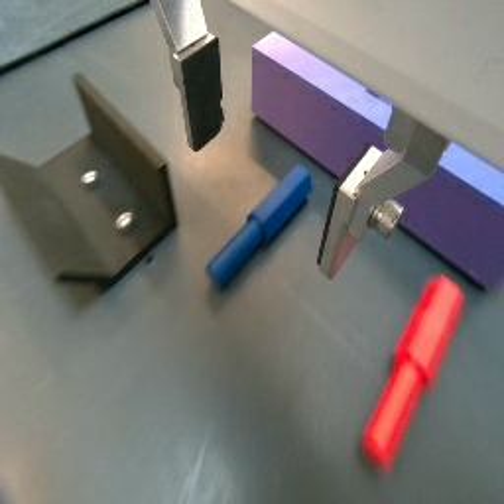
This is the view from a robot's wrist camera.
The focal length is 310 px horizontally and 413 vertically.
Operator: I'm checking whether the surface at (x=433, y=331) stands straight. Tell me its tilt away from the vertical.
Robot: 89°
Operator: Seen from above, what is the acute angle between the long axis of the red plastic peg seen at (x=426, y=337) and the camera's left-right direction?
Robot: 44°
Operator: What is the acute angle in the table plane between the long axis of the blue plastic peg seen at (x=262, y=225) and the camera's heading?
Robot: 43°
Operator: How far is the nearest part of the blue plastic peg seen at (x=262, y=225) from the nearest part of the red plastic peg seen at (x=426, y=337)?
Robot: 94 mm
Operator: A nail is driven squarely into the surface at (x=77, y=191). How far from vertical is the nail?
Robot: 1°
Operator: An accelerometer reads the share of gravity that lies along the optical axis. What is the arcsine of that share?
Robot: 54°
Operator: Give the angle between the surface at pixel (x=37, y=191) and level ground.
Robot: 52°
